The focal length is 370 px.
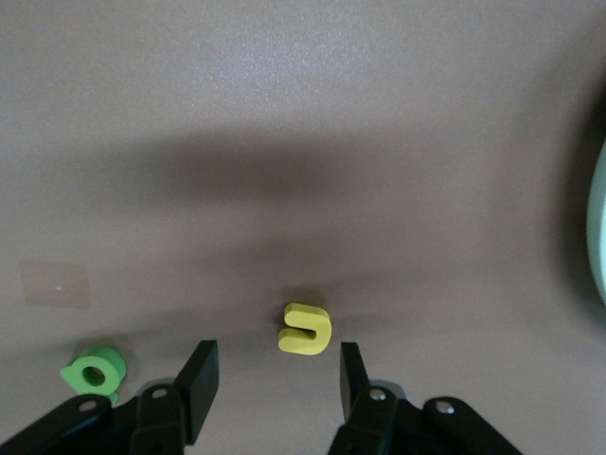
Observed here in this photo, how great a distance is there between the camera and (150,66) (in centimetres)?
14.5

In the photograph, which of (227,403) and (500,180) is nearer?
(500,180)

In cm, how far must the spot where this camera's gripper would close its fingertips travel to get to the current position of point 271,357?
2.7

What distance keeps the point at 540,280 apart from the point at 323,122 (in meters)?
0.135

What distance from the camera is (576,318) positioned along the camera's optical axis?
0.191m

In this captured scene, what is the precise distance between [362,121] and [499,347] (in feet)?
0.461

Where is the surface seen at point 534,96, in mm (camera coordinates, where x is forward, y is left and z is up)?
(157, -99, 57)

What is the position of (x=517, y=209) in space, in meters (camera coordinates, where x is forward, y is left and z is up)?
(0.172, -0.100, 0.009)

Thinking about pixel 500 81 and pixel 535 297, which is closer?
pixel 500 81

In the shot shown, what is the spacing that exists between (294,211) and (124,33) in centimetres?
9.8

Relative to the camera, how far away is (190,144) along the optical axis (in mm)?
155

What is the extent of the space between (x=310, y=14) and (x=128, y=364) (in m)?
0.183

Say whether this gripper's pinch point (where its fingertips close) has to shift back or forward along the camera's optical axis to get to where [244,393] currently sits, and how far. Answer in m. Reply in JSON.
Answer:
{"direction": "forward", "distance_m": 0.030}

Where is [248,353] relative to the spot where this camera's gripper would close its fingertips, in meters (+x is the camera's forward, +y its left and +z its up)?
(0.023, 0.018, -0.004)

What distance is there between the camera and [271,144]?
157 millimetres

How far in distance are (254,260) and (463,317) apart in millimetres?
111

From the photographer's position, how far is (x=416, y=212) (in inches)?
6.69

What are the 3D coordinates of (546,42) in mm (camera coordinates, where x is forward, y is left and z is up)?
(151, -100, 78)

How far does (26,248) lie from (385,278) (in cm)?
16.7

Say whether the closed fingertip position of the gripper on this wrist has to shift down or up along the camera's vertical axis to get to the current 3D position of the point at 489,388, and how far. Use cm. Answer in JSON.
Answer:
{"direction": "down", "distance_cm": 2.9}

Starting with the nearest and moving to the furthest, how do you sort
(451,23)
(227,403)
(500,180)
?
(451,23) → (500,180) → (227,403)

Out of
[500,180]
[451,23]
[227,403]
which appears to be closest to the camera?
[451,23]

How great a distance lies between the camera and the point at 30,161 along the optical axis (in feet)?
0.503

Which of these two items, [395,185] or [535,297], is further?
[535,297]

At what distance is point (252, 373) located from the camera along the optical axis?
191 millimetres

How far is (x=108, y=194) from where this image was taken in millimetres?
159

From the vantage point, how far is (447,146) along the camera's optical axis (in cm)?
16.2
